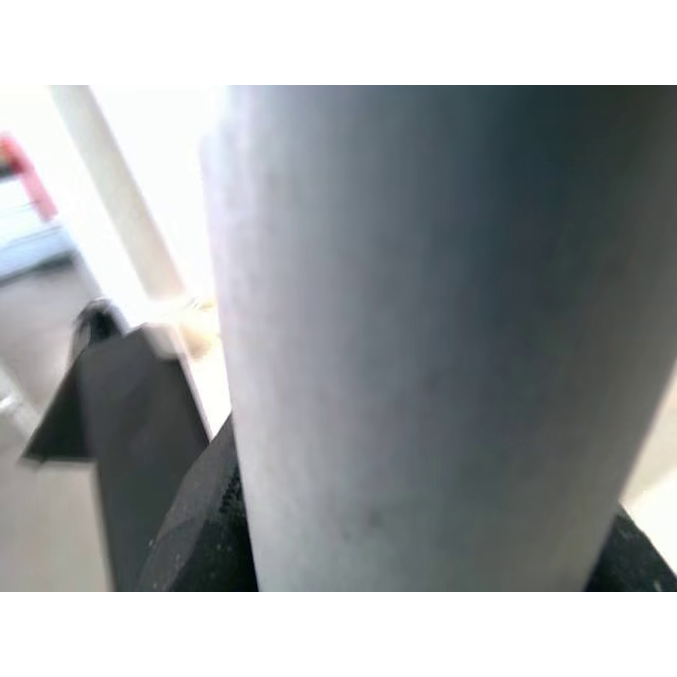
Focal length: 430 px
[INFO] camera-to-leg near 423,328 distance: 42mm
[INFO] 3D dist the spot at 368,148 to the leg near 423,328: 17mm
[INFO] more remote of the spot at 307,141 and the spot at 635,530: the spot at 635,530
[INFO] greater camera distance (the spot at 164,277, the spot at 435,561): the spot at 164,277
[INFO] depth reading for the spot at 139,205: 348mm
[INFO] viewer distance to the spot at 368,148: 37mm
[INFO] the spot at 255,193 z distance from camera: 42mm
